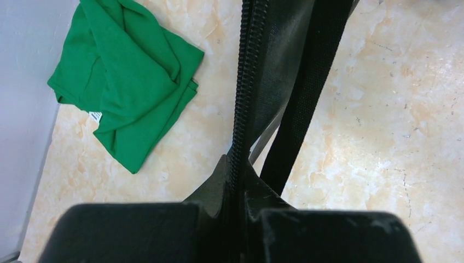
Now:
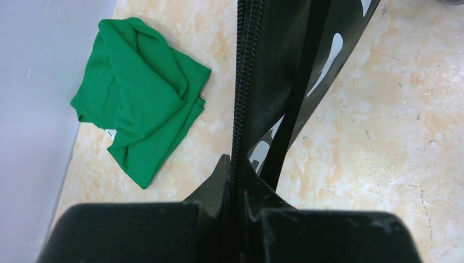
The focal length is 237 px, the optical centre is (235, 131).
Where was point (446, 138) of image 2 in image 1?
[429, 126]
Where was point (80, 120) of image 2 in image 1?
[59, 101]
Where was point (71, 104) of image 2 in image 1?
[48, 84]
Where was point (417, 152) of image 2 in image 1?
[403, 139]
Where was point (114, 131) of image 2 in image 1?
[99, 114]
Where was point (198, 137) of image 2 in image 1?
[191, 121]
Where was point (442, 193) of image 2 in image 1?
[422, 176]
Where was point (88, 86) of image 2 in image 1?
[67, 65]
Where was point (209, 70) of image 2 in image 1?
[203, 53]
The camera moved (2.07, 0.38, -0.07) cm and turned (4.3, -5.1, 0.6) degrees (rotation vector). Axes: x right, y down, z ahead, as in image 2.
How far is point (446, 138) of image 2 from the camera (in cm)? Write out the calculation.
Same point in image 1: (429, 126)
Lens distortion: small
With the camera's turn undone = (429, 126) rotated by (-4.3, 5.1, -0.6) degrees = (467, 142)
Shift in x = 467 - 446 = 21 px
Pixels from centre = 467 - 235 = 232 px
Depth = (focal length × move right - pixels from centre × move ahead) / shift = (237 × 2.07 - 232 × (-0.07)) / 21 = (490.59 - (-16.24)) / 21 = 506.83 / 21 = 24.1 cm
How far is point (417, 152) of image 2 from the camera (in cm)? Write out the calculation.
Same point in image 1: (403, 139)
Lens distortion: small
With the camera's turn undone = (403, 139) rotated by (-4.3, 5.1, -0.6) degrees = (438, 156)
Shift in x = 438 - 417 = 21 px
Pixels from centre = 438 - 235 = 203 px
Depth = (focal length × move right - pixels from centre × move ahead) / shift = (237 × 2.07 - 203 × (-0.07)) / 21 = (490.59 - (-14.21)) / 21 = 504.8 / 21 = 24.0 cm
